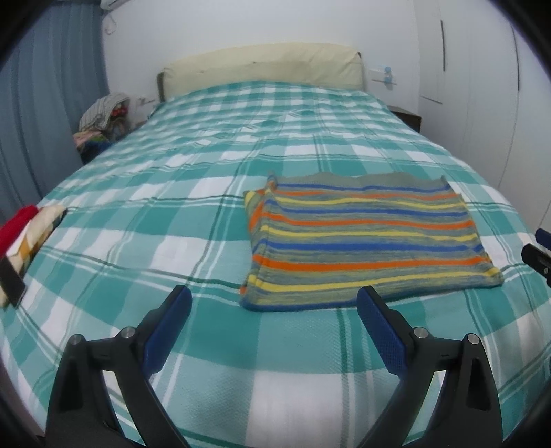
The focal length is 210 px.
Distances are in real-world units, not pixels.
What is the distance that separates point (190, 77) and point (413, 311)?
188.6 centimetres

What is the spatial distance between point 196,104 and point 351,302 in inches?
60.76

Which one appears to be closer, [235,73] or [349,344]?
[349,344]

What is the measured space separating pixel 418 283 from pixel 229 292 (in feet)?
0.702

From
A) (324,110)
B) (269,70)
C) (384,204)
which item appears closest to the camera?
(384,204)

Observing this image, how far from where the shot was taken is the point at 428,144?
56.9 cm

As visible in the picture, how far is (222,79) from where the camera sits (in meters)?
1.282

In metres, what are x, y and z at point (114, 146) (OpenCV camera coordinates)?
(-1.000, -0.509, 0.994)

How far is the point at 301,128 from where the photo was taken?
752 millimetres

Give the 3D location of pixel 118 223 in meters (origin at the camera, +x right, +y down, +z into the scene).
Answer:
(-0.297, -0.008, 0.333)

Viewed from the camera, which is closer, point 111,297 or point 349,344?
point 349,344

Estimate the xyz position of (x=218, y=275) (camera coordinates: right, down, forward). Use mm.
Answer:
(-64, 56, 240)

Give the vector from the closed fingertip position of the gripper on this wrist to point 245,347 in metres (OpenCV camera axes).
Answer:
(-0.025, 0.075, 0.041)

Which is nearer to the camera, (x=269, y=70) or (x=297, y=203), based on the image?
(x=297, y=203)

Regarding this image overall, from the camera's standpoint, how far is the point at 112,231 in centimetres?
31.7

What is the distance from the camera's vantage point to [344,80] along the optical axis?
1.258 meters

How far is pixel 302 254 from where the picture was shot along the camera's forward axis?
24.8cm

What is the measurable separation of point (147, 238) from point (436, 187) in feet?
1.807

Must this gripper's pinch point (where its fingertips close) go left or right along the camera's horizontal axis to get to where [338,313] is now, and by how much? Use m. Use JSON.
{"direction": "right", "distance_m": 0.064}

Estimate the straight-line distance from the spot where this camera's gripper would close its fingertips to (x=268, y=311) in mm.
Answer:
85

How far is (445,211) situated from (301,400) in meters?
0.369

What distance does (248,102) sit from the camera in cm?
119.3

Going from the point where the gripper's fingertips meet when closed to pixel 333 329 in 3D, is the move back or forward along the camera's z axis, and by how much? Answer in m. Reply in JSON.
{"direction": "forward", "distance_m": 0.049}

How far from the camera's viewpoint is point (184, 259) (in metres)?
0.261

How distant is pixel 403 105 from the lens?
1.441 m

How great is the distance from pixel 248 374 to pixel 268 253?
0.136 m

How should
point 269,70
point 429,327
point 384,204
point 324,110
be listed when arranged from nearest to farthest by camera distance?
point 429,327 → point 384,204 → point 324,110 → point 269,70
